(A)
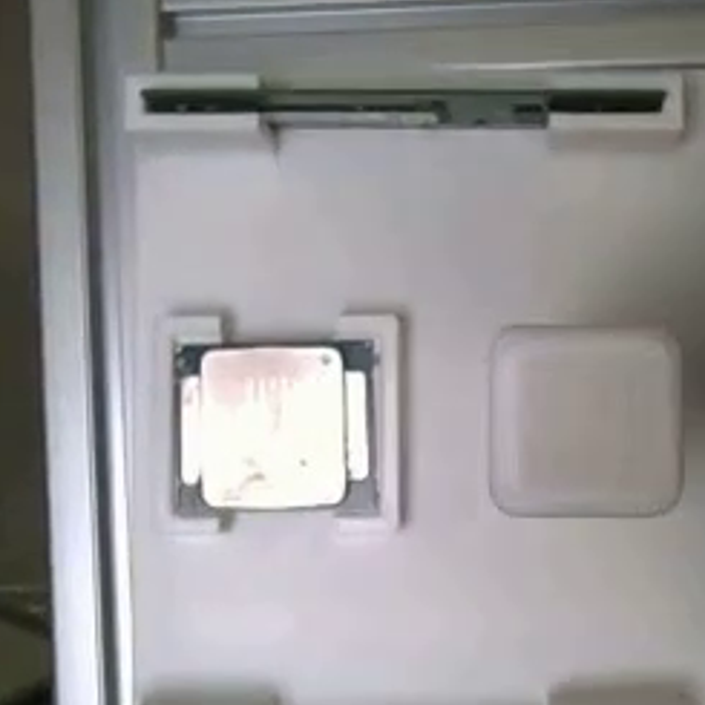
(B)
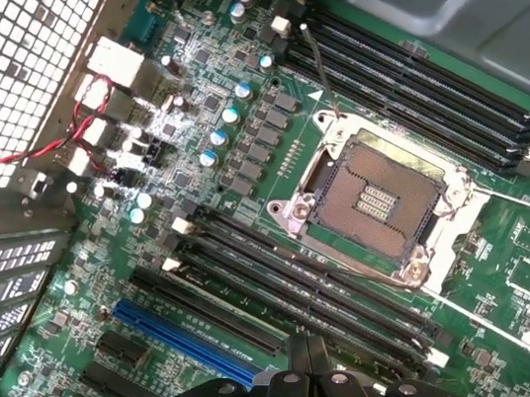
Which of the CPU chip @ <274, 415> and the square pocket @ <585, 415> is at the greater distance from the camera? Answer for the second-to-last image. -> CPU chip
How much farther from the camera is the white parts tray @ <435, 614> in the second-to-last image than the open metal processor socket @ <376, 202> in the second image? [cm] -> 9.5
